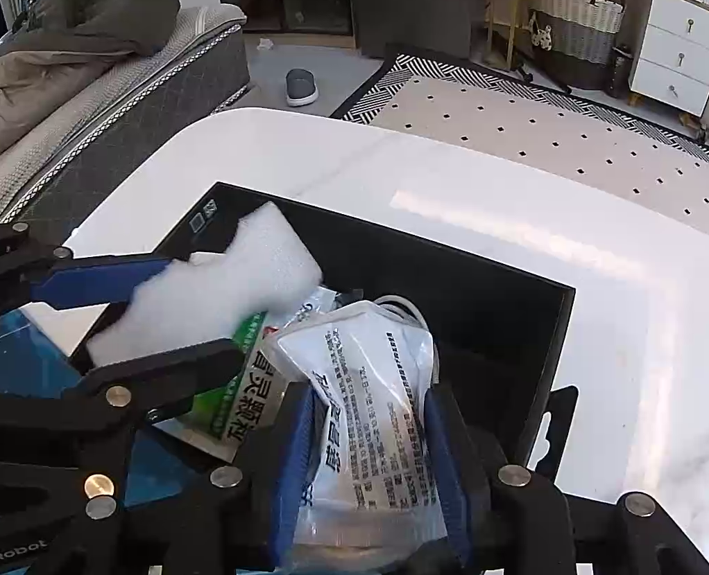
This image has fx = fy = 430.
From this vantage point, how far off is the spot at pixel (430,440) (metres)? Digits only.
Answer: 0.103
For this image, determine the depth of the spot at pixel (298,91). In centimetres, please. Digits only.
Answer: 144.9
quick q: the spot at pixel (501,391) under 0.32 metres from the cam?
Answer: Yes
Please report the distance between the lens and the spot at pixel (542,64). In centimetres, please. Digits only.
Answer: 152.5
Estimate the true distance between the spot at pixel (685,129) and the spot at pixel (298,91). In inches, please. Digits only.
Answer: 61.6
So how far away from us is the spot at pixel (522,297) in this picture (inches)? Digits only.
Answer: 6.0
